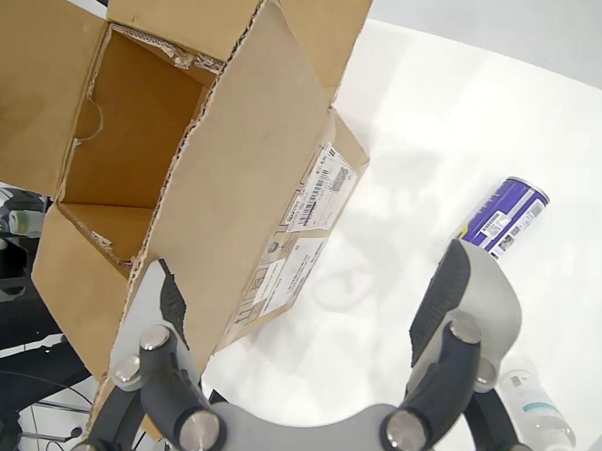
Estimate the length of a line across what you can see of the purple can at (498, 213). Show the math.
Actual size ≈ 4.3 cm
Endpoints: (485, 201), (519, 232)
Size in the image = √((519 − 485)² + (232 − 201)²) = 46 px
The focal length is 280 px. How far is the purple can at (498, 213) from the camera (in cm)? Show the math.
Depth = focal length × actual size ÷ size in the image = 280 × 4.3 ÷ 46 = 26.2 cm
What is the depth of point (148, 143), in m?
0.408
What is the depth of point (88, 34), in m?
0.291
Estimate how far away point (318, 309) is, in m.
0.380
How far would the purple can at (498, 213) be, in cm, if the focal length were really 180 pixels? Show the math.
Depth = focal length × actual size ÷ size in the image = 180 × 4.3 ÷ 46 = 16.8 cm
